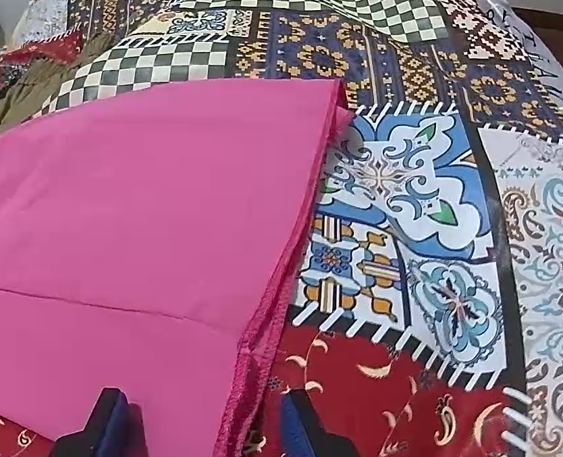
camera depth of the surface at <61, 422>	0.105 m
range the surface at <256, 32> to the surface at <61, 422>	0.328 m
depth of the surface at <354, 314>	0.155 m
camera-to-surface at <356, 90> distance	0.314 m
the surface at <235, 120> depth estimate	0.239 m
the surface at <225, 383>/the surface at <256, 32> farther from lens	the surface at <256, 32>
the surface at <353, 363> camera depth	0.138 m
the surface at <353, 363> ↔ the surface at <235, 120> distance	0.157 m
